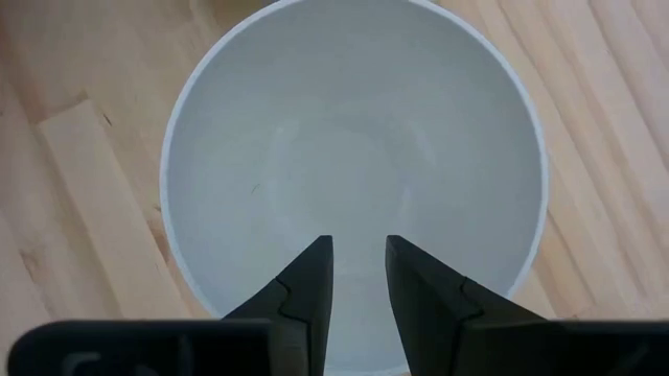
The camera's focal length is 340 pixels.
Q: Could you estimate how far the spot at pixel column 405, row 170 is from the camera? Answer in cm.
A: The spot at pixel column 405, row 170 sits about 22.6 cm away.
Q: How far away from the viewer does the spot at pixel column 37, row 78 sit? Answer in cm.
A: About 24.4 cm.
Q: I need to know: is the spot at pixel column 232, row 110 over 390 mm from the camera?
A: No.
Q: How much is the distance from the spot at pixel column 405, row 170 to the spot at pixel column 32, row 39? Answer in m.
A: The distance is about 0.283 m.
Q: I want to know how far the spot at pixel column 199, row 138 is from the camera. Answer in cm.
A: Somewhere near 15.3 cm.
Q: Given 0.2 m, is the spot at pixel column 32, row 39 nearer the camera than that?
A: No.
